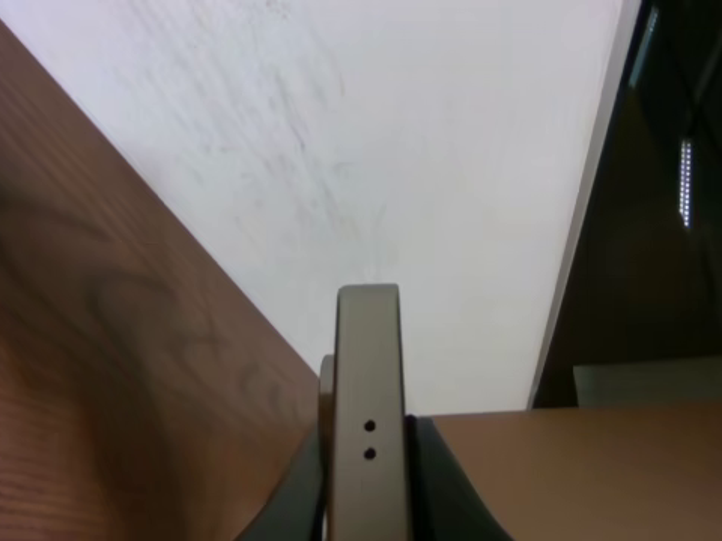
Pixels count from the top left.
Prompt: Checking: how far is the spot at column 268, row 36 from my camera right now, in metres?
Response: The camera is 0.309 metres from the spot at column 268, row 36.

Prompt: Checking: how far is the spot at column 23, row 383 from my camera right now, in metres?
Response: The camera is 0.286 metres from the spot at column 23, row 383.

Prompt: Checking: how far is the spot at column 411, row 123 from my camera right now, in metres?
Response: The camera is 0.362 metres from the spot at column 411, row 123.

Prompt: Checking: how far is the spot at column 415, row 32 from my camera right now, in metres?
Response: The camera is 0.301 metres from the spot at column 415, row 32.

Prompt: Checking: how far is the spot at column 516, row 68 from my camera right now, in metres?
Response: The camera is 0.317 metres from the spot at column 516, row 68.

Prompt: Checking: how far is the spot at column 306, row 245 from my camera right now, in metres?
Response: The camera is 0.503 metres from the spot at column 306, row 245.

